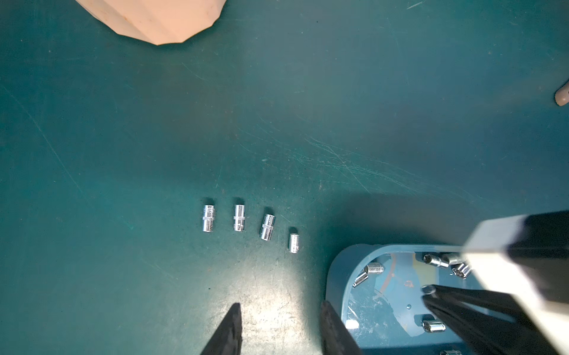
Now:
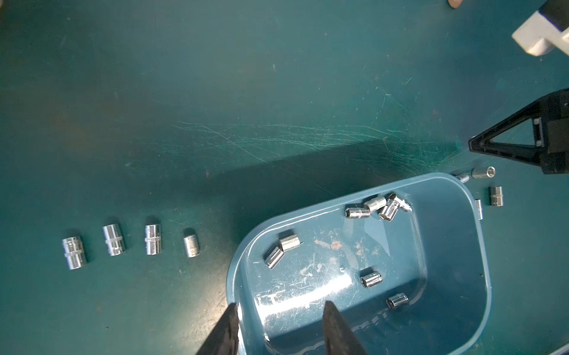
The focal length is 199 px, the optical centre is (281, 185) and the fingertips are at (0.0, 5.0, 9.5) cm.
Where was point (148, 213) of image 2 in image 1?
[267, 204]
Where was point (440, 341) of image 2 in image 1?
out of view
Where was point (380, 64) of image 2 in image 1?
[483, 136]
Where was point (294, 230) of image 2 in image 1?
[378, 258]
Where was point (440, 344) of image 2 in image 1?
out of view
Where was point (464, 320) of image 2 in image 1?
out of view
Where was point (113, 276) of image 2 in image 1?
[227, 247]
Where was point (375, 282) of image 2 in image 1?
[437, 330]
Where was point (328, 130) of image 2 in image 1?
[426, 180]
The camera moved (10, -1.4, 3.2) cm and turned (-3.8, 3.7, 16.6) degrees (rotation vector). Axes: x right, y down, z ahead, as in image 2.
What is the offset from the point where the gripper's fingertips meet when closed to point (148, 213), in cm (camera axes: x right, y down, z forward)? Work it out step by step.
In image 1: (267, 204)
Lens distortion: small
With the camera's turn undone = (267, 204) rotated by (3.8, -3.7, -16.6) degrees = (258, 196)
Disparity in x = 258 - 148 = 110 px
Pixels from centre = 258 - 281 = -23 px
Depth = (focal length · move right - pixels from centre · move ahead) / disparity = (199 · 10 - (-23) · 3.2) / 110 = (1990 - (-73.6)) / 110 = 2063.6 / 110 = 18.8 cm
Right of the camera ≈ -12.7 cm
Down from the camera ≈ 2.4 cm
From the fingertips = (right, down, depth) - fingertips = (-12.7, 2.4, 18.8) - (0.0, 5.0, 9.5) = (-12.7, -2.6, 9.3) cm
Would the fingertips close on that exact spot? no
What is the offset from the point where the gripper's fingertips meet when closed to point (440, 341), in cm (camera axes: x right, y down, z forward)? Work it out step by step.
In image 1: out of view, so can't triangulate
Depth ≈ 20.0 cm
Right of the camera ≈ 16.0 cm
Down from the camera ≈ 14.7 cm
From the fingertips = (right, down, depth) - fingertips = (16.0, 14.7, 20.0) - (0.0, 5.0, 9.5) = (16.0, 9.7, 10.5) cm
Would the fingertips close on that exact spot? no
